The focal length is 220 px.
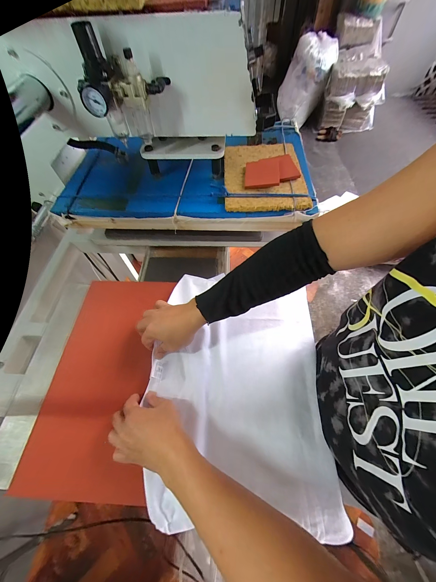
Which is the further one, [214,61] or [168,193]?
[168,193]

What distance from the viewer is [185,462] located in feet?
0.882

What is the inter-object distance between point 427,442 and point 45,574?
152.6cm

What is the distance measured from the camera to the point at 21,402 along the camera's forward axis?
0.414 metres

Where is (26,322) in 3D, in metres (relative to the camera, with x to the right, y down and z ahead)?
(-0.549, 0.090, 0.616)

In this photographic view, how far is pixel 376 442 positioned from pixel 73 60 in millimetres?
684

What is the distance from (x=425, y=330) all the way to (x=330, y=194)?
2.516 meters

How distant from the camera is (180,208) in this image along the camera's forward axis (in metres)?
0.479

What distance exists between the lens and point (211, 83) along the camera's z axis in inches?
14.86

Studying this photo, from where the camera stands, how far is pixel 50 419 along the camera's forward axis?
15.32 inches

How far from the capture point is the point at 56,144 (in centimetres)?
48.4

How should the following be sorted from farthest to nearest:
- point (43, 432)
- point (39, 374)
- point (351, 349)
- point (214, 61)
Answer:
1. point (39, 374)
2. point (43, 432)
3. point (214, 61)
4. point (351, 349)

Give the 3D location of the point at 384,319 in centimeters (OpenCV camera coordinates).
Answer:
(18.2, 3.1, 23.5)

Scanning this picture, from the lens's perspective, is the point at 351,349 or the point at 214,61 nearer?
the point at 351,349

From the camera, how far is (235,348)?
0.431m

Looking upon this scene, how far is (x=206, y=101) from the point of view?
40.4 centimetres

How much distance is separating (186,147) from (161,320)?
1.258 ft

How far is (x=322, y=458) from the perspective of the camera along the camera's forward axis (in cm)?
35.2

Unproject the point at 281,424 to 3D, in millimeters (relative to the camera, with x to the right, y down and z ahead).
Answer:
(111, 231, 372)

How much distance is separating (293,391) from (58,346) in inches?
19.86

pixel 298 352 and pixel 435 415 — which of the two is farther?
pixel 298 352

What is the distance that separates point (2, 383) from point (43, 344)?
19.9 centimetres

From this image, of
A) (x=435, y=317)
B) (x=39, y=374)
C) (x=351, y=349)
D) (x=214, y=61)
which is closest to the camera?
(x=435, y=317)
